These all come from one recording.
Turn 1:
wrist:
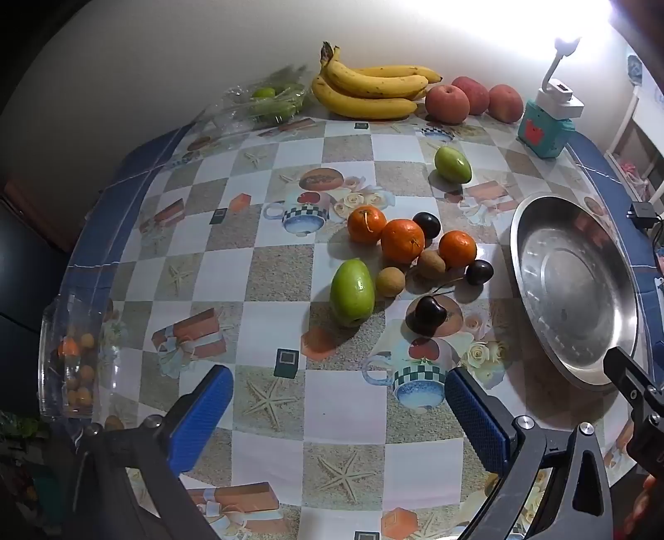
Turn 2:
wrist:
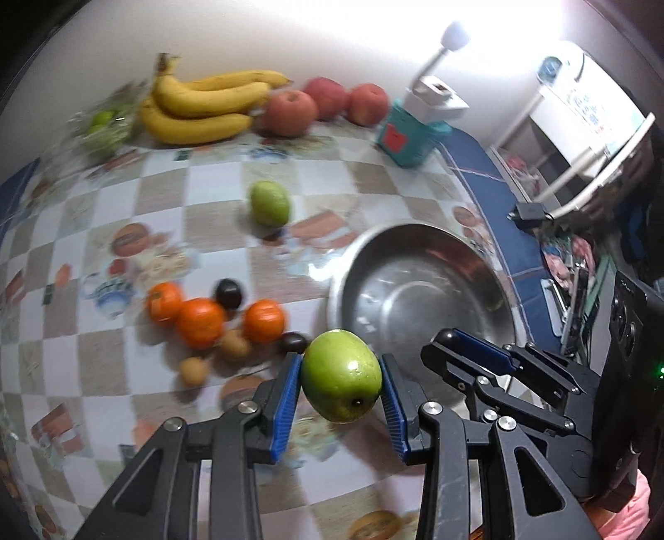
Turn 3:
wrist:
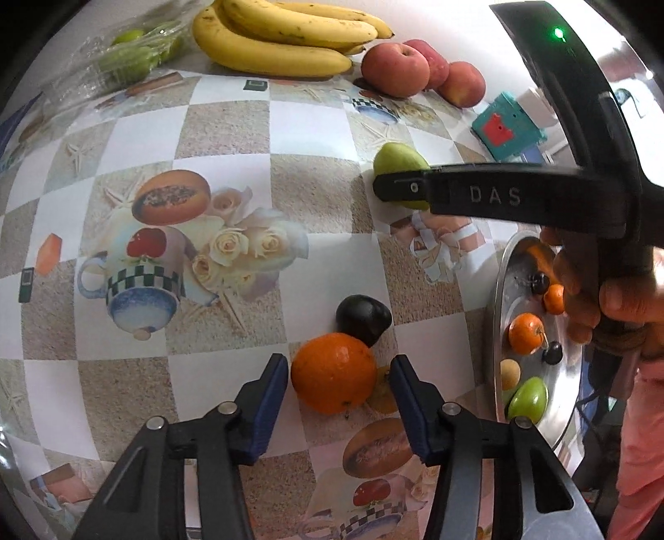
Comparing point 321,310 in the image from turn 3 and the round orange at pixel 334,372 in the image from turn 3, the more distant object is point 321,310 in the image from turn 3.
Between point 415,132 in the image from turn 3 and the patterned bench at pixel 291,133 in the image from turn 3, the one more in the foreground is the patterned bench at pixel 291,133 in the image from turn 3.
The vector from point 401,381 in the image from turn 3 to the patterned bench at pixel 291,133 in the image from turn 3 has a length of 6.9in.
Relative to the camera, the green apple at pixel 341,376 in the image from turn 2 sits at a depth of 3.8in.
